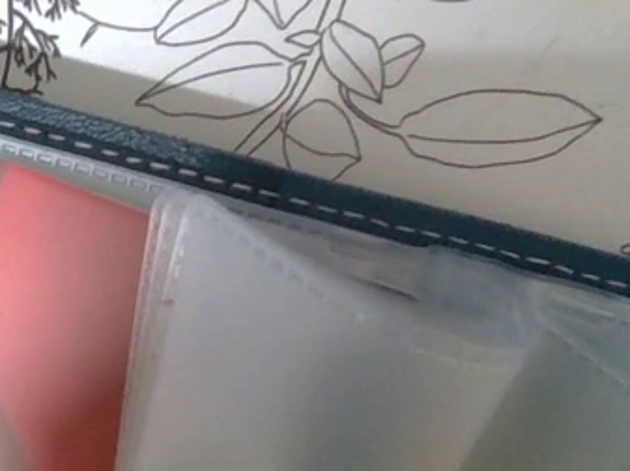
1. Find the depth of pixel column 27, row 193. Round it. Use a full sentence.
The picture puts pixel column 27, row 193 at a depth of 0.08 meters.
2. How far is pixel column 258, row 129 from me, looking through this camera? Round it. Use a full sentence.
Relative to the camera, pixel column 258, row 129 sits at a depth of 0.09 meters.
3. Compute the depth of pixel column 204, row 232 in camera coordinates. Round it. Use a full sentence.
Looking through the camera, pixel column 204, row 232 is about 0.07 meters away.
